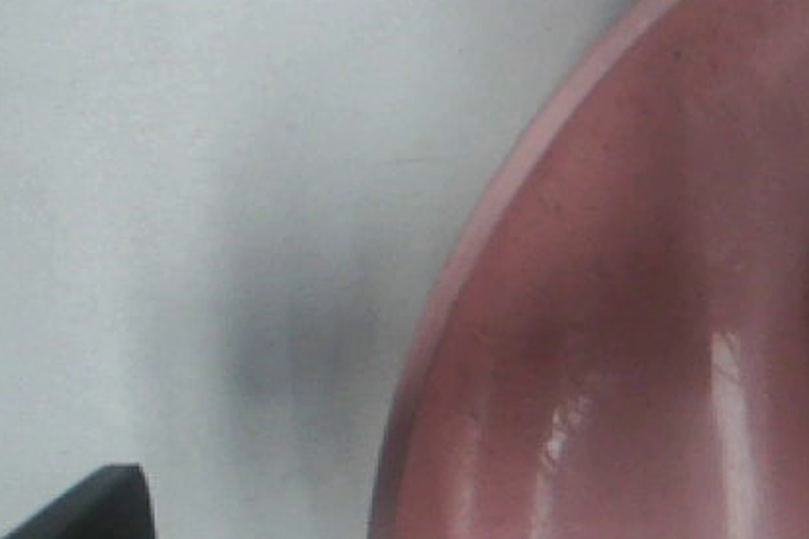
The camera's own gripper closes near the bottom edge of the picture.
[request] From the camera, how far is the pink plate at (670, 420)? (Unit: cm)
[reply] 14.6 cm.
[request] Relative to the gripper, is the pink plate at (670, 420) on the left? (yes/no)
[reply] No.
